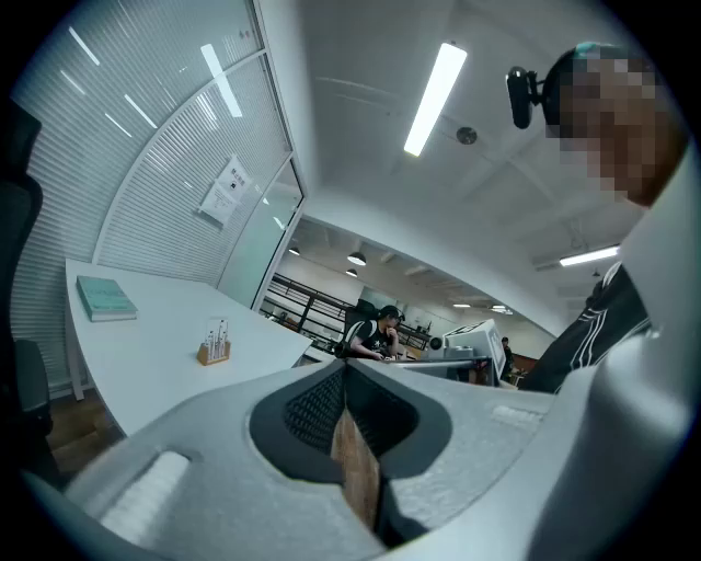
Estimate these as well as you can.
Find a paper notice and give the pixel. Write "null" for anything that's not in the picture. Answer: (221, 191)
